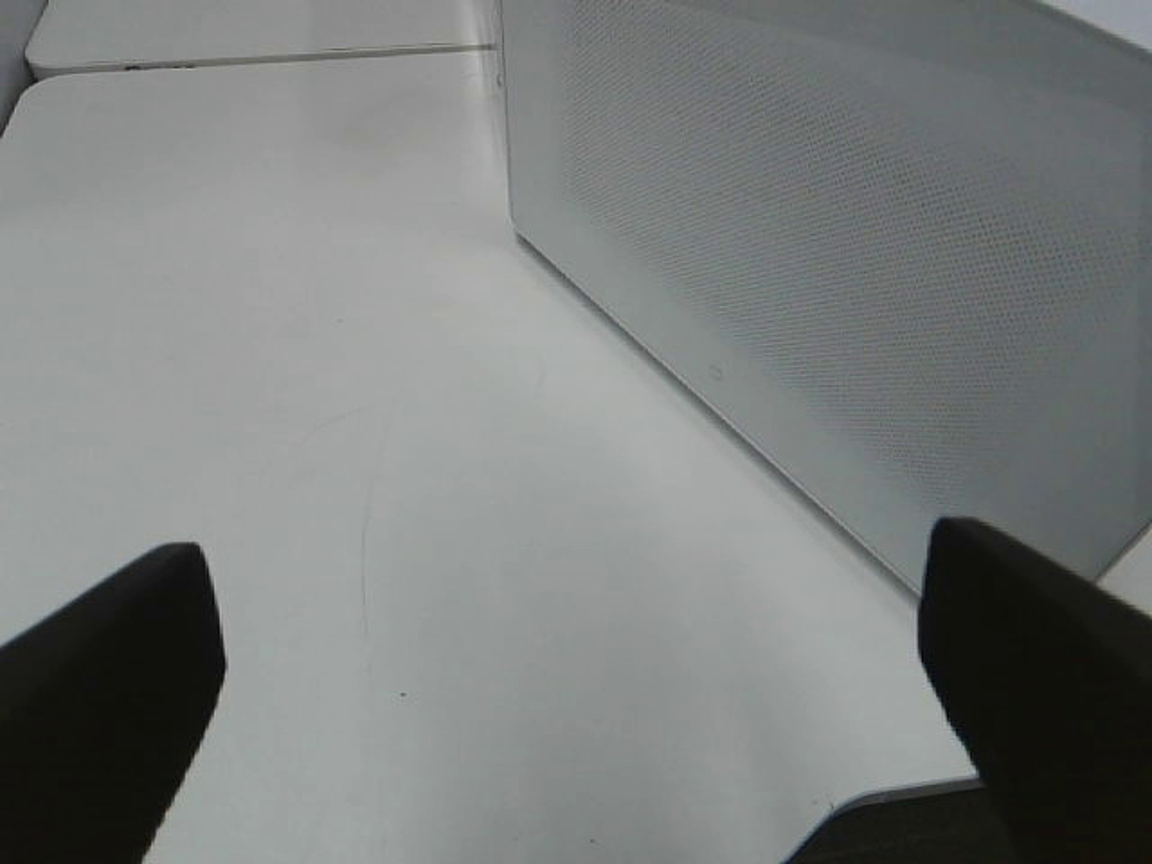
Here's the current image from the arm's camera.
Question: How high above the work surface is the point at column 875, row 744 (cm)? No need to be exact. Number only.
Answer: 0

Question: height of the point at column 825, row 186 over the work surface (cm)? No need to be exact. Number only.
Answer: 16

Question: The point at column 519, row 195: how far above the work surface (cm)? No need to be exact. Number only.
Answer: 4

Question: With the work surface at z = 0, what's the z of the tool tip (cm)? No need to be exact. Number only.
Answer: 25

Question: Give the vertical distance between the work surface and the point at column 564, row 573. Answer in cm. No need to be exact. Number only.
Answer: 0

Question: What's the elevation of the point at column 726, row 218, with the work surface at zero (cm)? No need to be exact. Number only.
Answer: 12

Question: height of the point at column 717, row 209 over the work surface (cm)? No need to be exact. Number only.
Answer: 12

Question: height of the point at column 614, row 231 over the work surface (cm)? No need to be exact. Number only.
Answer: 7

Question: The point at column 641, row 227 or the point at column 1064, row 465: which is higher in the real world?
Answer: point at column 1064, row 465

